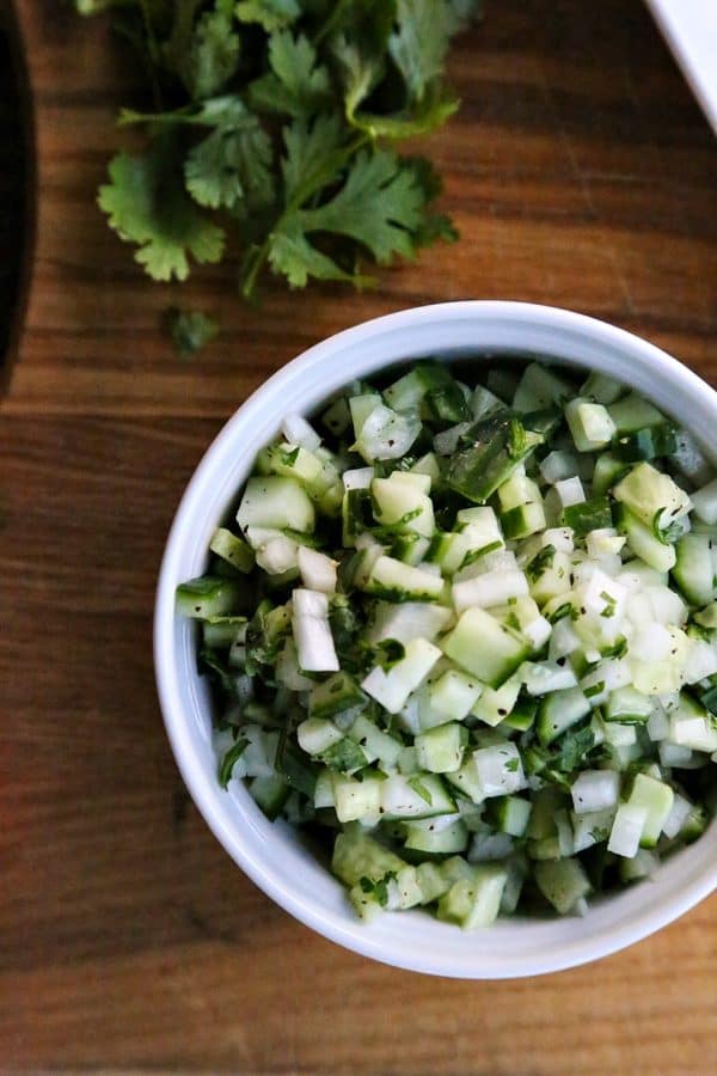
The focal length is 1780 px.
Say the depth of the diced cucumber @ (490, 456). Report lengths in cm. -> Somewhere near 29.0 centimeters.
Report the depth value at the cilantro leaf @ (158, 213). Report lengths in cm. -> Looks like 32.6 centimeters.
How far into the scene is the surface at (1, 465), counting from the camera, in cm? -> 33.6 centimeters, roughly.
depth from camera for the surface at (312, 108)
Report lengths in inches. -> I'd estimate 12.6 inches.
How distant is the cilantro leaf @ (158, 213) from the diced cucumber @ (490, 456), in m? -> Best guess: 0.082 meters.
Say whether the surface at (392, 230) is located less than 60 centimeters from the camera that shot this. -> yes
